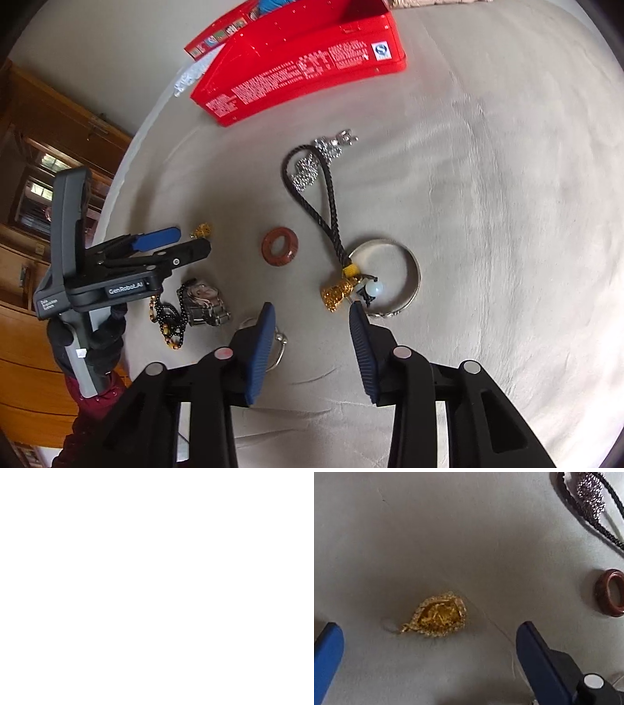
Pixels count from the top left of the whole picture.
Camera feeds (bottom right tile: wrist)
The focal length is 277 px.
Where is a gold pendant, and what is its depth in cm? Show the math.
Position in the image: (440, 615)
Edges: (401, 625), (466, 609)
Size in the image = √((466 - 401)² + (625 - 609)²) = 67 px
Actual size ≈ 3.1 cm
Distance from the camera = focal length × actual size / size in the image = 277 × 3.1 / 67 = 12.8 cm
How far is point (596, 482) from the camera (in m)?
0.165
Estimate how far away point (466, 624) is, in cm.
12.7
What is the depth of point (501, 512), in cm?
14.7
